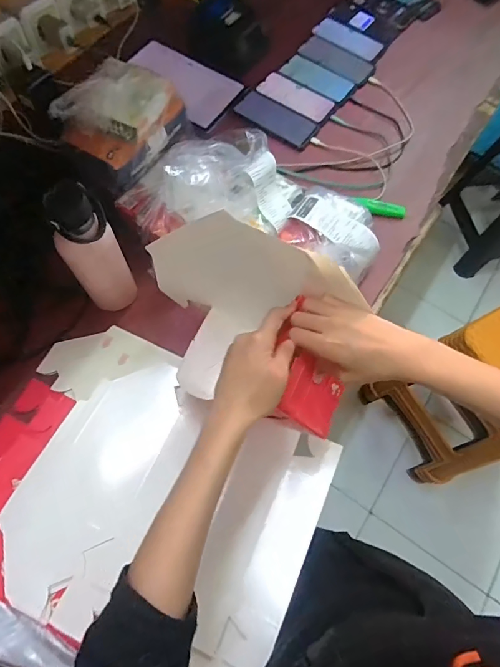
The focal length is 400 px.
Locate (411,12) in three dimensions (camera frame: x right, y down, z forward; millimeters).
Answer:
(403, -805, 997)

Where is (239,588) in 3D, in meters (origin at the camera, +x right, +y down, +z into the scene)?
(-0.013, 0.309, 0.483)

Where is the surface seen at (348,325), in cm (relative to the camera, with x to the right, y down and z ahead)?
(9.6, -0.8, 38.6)

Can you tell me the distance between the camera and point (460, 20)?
1.12 m

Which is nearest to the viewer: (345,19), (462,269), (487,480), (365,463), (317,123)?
(317,123)

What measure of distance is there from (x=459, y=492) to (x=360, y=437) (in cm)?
32.4

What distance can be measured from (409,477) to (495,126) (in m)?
1.64

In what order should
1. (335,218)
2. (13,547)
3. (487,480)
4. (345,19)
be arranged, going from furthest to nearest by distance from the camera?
1. (487,480)
2. (345,19)
3. (335,218)
4. (13,547)

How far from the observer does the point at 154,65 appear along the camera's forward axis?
0.85 metres

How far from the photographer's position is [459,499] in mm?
1218

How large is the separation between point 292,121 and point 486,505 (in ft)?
3.84

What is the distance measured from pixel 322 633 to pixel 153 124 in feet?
2.25

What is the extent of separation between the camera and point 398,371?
14.55 inches

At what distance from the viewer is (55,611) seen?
47.5 cm

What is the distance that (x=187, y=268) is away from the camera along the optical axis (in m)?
0.53

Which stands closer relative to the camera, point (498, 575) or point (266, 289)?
point (266, 289)

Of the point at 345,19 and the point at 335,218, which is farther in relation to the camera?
the point at 345,19

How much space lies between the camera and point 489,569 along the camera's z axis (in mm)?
1175

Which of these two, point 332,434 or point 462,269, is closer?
point 332,434

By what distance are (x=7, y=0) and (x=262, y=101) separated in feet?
1.52

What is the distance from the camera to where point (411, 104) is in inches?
40.65

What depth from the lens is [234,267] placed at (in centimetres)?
52.8

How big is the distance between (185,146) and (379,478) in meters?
1.17
